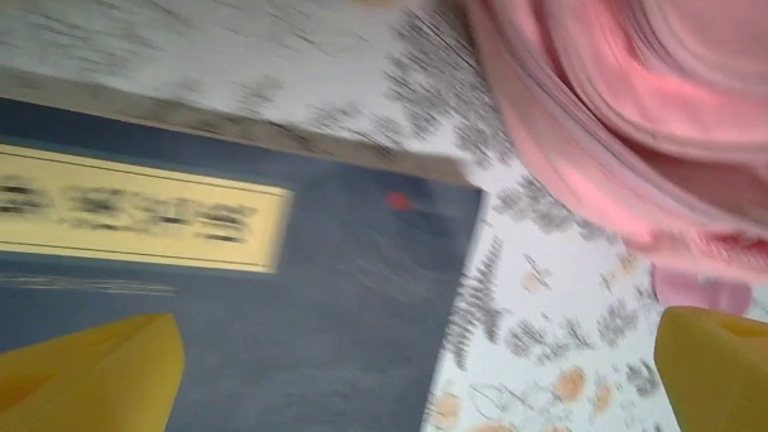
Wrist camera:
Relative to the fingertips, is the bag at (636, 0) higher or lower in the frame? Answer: In the frame, the bag at (636, 0) appears higher than the fingertips.
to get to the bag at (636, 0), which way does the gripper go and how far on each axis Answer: 75 millimeters to the right, 46 millimeters up and 102 millimeters forward to reach the bag.
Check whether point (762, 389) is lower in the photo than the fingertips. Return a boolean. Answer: True.
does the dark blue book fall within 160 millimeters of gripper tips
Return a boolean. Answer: true
